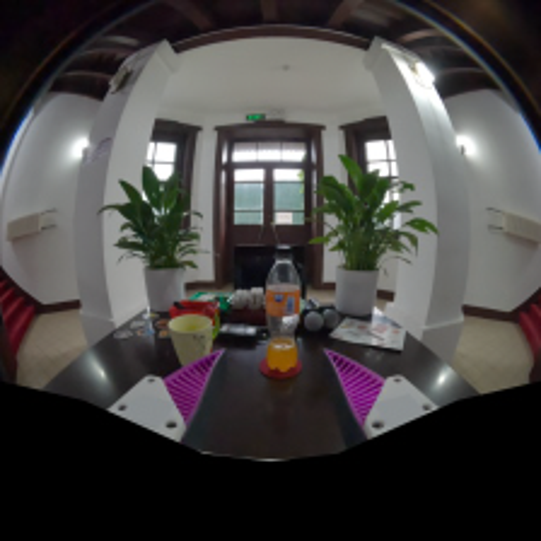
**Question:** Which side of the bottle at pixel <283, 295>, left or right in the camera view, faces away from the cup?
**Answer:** right

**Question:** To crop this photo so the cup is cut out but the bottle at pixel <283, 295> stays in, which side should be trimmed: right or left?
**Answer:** left

